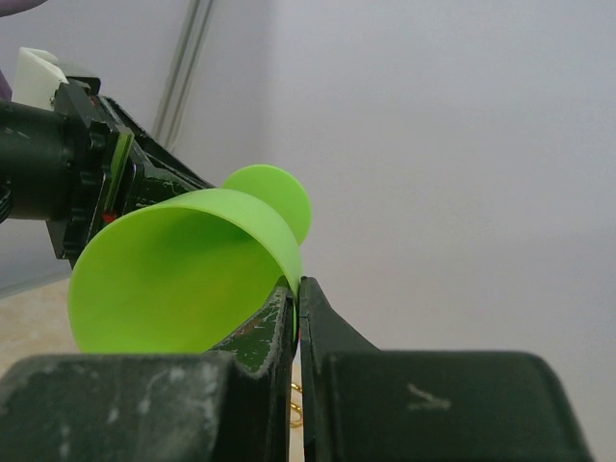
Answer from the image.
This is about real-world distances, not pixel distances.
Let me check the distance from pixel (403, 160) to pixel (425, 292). about 220 millimetres
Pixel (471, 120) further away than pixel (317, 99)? no
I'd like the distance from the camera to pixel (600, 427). about 559 millimetres
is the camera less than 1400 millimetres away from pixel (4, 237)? yes
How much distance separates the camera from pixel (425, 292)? about 627 millimetres
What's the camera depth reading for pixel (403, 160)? about 601 millimetres
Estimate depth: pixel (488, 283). about 585 millimetres
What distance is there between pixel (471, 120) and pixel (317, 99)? about 248 millimetres
